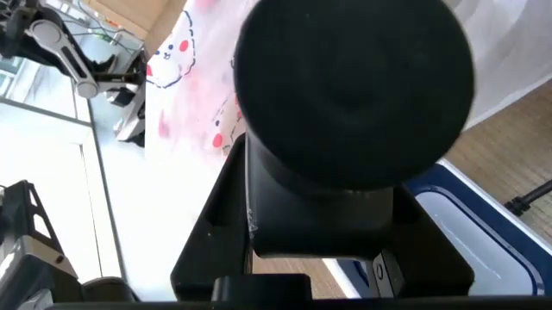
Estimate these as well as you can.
Input: What's the length of the vector from point (540,274) to point (536,257)? (Unit: millimeters) Just the number.
Output: 7
Input: Say how much deeper point (154,137) sits than point (443,261). (Unit: millimeters) Just the number.
Output: 195
Input: what depth is point (535,259) at
(Unit: millimeters) Just the number.
Output: 127
